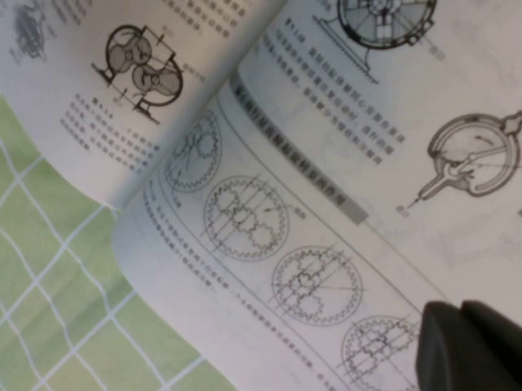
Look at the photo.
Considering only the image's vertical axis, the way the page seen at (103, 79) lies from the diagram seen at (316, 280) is up.
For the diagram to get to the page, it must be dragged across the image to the left.
